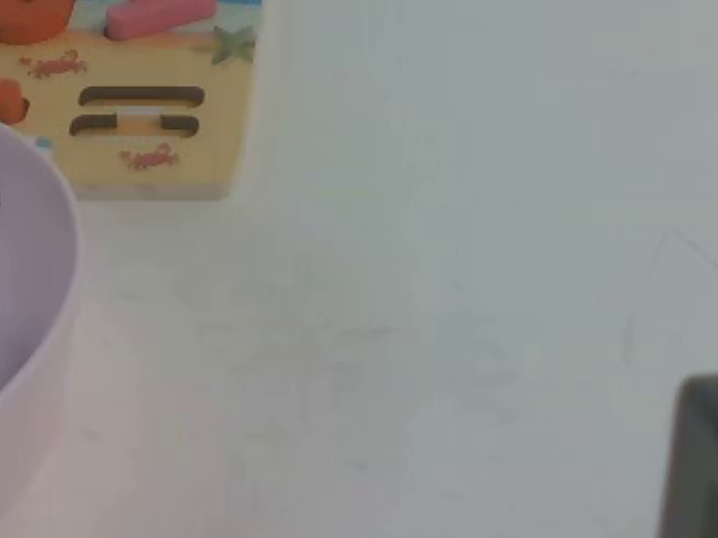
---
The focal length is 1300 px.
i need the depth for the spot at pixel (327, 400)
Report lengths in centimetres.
28.6
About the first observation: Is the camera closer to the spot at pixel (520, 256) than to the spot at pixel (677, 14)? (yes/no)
yes
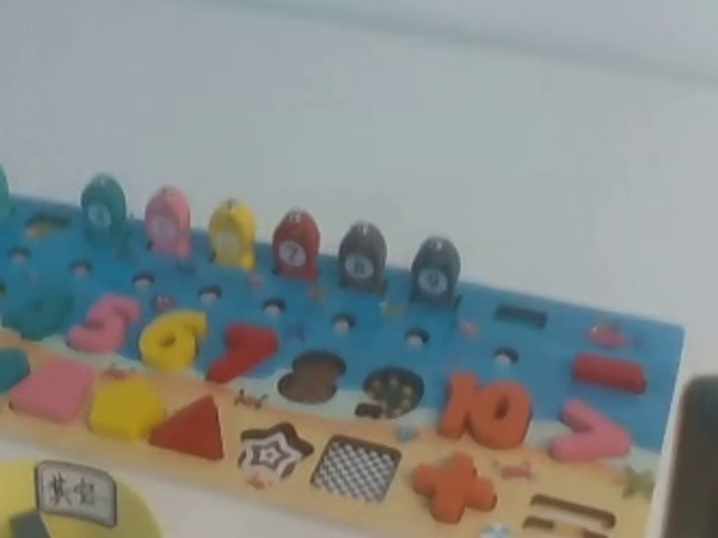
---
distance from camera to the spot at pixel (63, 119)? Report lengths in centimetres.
83.0
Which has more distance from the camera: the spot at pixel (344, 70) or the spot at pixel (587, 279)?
spot at pixel (344, 70)
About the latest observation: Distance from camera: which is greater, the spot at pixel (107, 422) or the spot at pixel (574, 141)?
spot at pixel (574, 141)
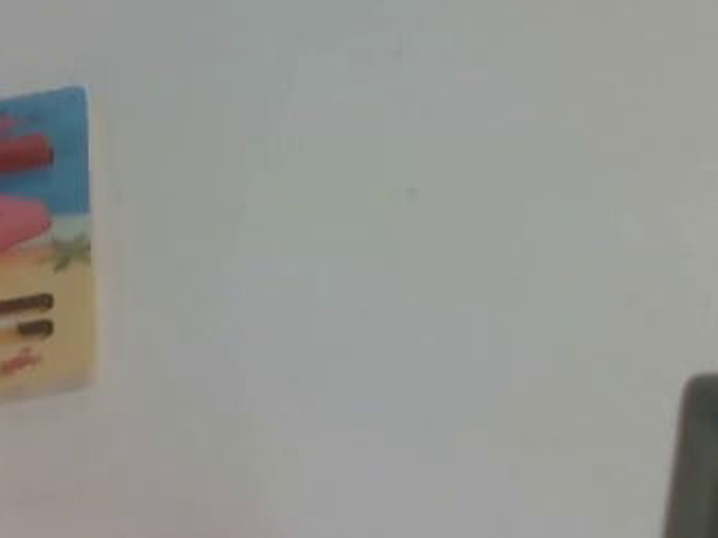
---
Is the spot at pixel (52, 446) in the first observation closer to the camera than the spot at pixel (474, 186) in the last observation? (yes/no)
yes
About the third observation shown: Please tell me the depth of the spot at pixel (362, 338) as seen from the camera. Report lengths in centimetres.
37.0
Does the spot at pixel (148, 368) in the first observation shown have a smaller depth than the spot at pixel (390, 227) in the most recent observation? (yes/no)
yes
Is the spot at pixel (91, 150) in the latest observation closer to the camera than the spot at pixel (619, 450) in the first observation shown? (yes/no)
no
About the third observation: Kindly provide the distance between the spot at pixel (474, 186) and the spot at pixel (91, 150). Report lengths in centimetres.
14.1
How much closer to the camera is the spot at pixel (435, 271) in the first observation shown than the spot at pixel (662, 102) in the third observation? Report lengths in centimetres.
14.2
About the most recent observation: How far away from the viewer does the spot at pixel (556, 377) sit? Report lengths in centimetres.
35.0
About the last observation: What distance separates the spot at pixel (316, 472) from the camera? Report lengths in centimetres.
33.0
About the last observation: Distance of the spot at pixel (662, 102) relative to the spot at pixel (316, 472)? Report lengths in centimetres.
20.2
